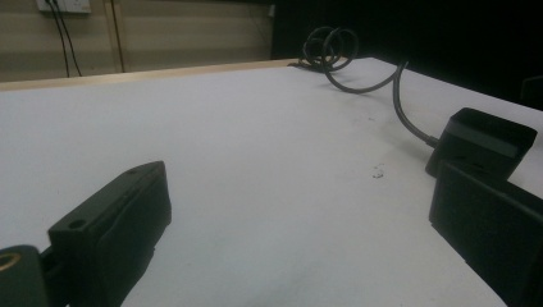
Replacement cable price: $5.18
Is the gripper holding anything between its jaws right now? No, nothing
Estimate depth: the point at column 466, row 236. 7.3cm
Estimate how far from the lens the point at column 341, row 95 is. 42.3cm
How far is the spot @ column 482, row 142 from me, looking through this camera? 22.5cm
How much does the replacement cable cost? The replacement cable costs $5.18.
Tell me the distance from the camera to the point at column 500, row 172. 22.1cm
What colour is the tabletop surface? The tabletop surface is white, with a slightly greyish look in this light.
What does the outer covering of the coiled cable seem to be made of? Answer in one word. Plastic
